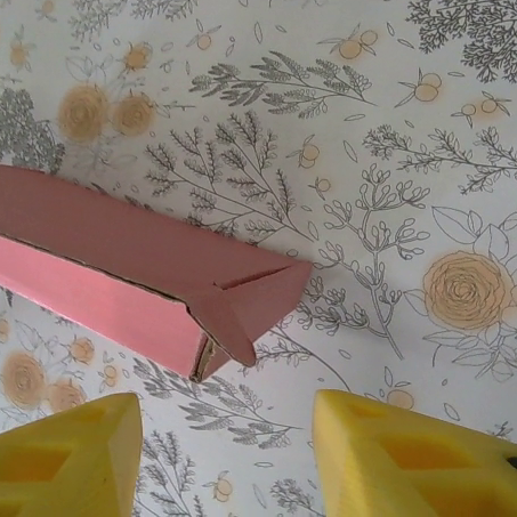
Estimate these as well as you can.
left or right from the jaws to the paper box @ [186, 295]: left
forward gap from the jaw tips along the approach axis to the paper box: 3.3 cm
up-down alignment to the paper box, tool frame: 0.9 cm up
